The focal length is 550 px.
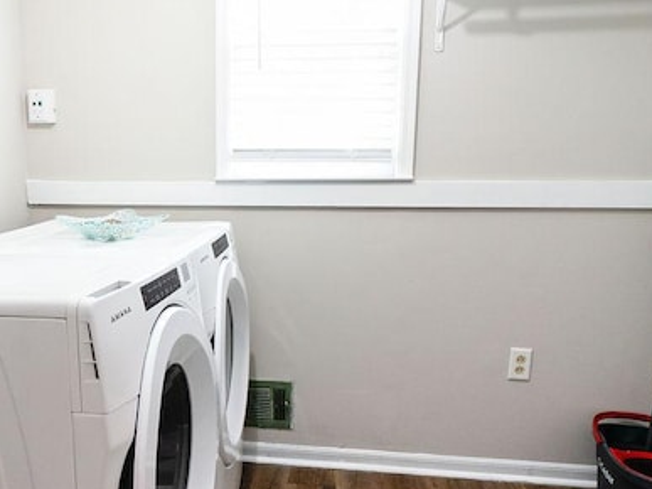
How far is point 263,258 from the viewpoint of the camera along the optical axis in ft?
6.30

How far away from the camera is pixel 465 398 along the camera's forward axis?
197 centimetres

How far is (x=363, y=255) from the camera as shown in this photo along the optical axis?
1.92 metres

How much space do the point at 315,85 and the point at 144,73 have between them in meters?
0.59

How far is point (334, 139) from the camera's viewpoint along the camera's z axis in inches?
75.5

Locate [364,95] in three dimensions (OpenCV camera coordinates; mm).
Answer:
(118, -493, 1898)

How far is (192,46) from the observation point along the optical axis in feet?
6.02

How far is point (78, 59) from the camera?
184 cm

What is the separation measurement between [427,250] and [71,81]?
1.36 m

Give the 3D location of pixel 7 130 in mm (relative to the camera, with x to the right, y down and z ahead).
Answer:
(-1080, -389, 1744)

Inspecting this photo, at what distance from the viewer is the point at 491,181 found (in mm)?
1890

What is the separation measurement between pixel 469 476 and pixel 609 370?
0.58 meters

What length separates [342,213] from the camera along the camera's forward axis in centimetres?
190

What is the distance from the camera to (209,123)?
6.11 ft

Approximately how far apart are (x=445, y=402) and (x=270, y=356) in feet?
2.07

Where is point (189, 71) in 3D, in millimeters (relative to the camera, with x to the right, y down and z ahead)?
(-468, -585, 1846)

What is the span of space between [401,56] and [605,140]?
26.9 inches

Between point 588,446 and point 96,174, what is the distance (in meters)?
1.95
